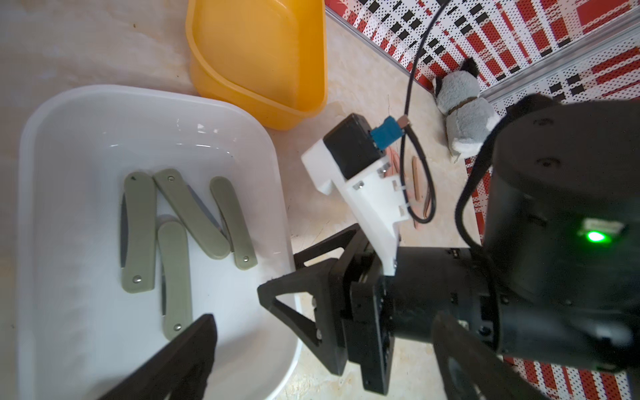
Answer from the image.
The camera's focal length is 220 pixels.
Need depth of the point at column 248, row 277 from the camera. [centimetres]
~25 centimetres
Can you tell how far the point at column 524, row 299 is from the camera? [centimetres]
~11 centimetres
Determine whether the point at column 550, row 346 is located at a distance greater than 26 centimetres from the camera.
no
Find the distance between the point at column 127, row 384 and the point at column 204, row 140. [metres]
~0.22 metres
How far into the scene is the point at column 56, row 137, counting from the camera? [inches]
~6 inches
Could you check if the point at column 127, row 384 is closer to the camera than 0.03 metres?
no
